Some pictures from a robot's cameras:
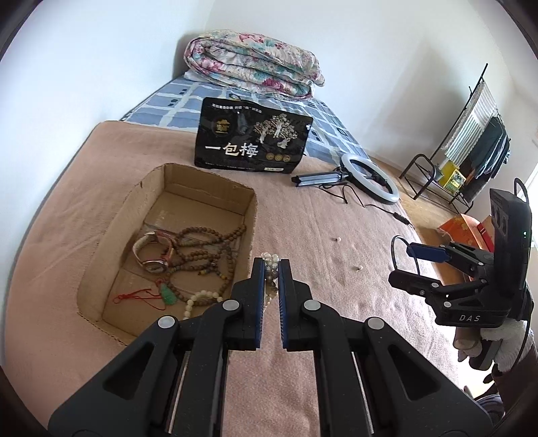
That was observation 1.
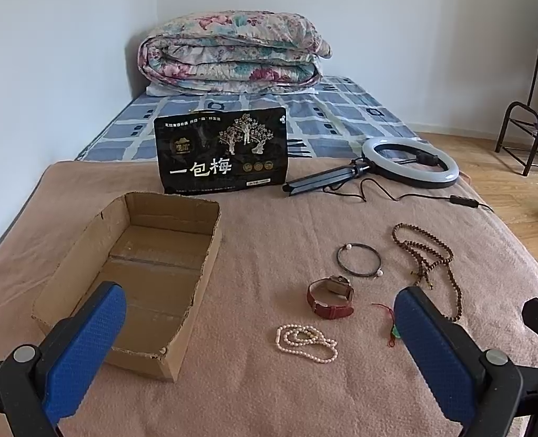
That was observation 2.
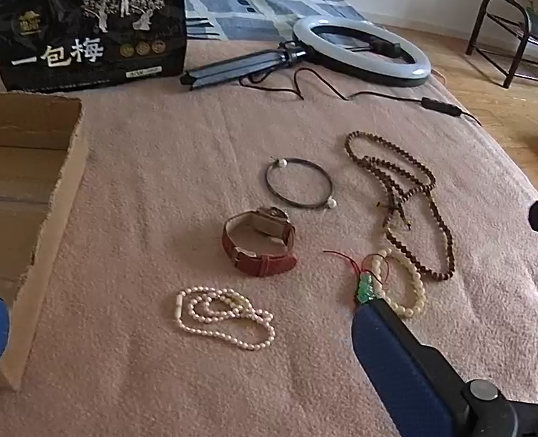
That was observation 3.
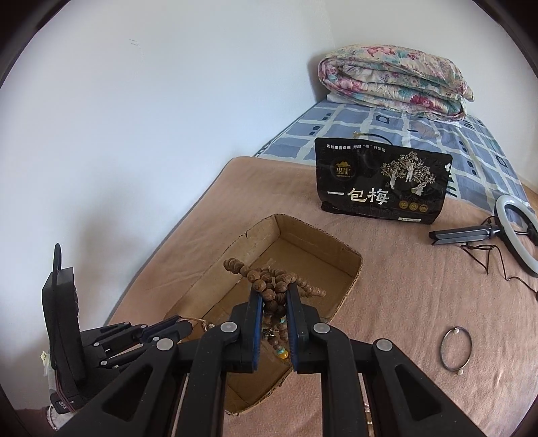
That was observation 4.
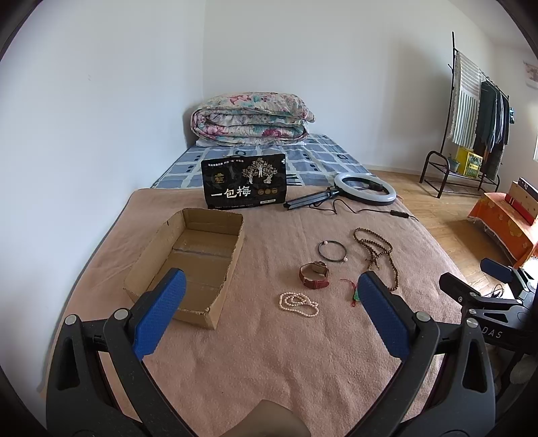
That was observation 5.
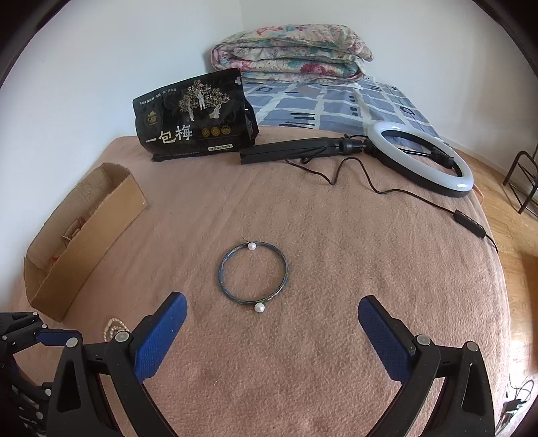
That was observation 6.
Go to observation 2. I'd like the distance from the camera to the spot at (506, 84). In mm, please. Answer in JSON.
{"estimate_mm": 1663}
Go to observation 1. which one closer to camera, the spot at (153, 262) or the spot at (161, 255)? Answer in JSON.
{"estimate": "spot at (153, 262)"}
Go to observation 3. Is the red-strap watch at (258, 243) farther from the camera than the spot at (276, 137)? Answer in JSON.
{"estimate": false}
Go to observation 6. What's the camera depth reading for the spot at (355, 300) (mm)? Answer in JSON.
{"estimate_mm": 173}
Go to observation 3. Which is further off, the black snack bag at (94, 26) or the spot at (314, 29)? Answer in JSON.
{"estimate": "spot at (314, 29)"}
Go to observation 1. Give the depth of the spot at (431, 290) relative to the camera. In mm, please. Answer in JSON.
{"estimate_mm": 127}
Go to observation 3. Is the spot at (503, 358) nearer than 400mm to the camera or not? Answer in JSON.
{"estimate": true}
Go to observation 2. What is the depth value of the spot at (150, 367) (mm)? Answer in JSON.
{"estimate_mm": 272}
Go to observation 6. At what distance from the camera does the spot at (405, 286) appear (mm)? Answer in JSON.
{"estimate_mm": 174}
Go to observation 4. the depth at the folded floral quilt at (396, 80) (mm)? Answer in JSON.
{"estimate_mm": 584}
